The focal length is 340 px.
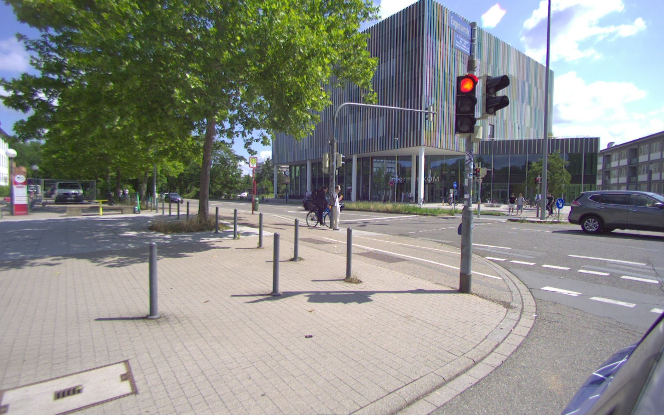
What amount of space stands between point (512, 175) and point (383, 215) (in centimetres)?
4135

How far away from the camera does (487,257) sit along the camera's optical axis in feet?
27.9

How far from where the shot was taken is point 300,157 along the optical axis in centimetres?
7260

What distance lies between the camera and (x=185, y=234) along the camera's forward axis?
34.4ft

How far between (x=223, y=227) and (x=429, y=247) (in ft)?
23.3

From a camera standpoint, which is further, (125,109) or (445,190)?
(445,190)

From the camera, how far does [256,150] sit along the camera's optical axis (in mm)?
18023

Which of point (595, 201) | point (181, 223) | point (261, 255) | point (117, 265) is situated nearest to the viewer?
point (117, 265)

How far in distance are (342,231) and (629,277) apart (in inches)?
344

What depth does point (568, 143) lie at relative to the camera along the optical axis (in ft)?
172

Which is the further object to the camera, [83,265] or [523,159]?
[523,159]

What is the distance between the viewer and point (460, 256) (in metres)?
8.56

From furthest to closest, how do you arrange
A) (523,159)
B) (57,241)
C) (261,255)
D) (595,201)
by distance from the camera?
(523,159) > (595,201) > (57,241) > (261,255)

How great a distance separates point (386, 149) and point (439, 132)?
336 inches

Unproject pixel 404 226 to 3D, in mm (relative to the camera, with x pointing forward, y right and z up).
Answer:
(16580, 3706, -1043)

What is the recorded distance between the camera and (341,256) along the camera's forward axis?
7443 millimetres

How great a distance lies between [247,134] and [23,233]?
392 inches

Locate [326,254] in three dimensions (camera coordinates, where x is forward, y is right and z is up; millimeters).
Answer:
(7573, -12, -1087)

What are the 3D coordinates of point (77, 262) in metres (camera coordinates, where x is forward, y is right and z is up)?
(6.66, -4.85, -1.10)

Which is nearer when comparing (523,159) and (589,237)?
(589,237)

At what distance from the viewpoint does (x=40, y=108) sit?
1090 centimetres

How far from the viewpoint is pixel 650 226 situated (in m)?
12.2

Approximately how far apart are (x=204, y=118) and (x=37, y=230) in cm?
825
